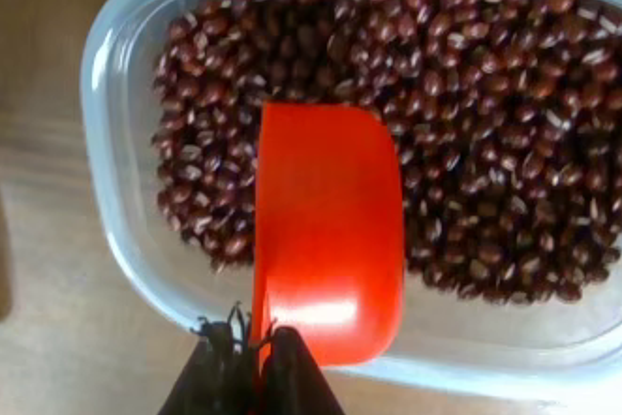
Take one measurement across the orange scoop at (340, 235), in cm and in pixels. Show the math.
Actual span ≈ 2.8 cm
Endpoints: (257, 233), (403, 238)
Span in pixels = √((403 − 257)² + (238 − 233)²) = 146 px
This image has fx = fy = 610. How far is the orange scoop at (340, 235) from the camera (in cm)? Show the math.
Depth = focal length × actual span ÷ span in pixels = 610 × 2.8 ÷ 146 = 11.7 cm
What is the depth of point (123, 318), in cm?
30.7
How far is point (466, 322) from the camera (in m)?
0.178
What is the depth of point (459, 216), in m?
0.185
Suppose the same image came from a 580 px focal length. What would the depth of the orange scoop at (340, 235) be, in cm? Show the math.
Depth = focal length × actual span ÷ span in pixels = 580 × 2.8 ÷ 146 = 11.1 cm
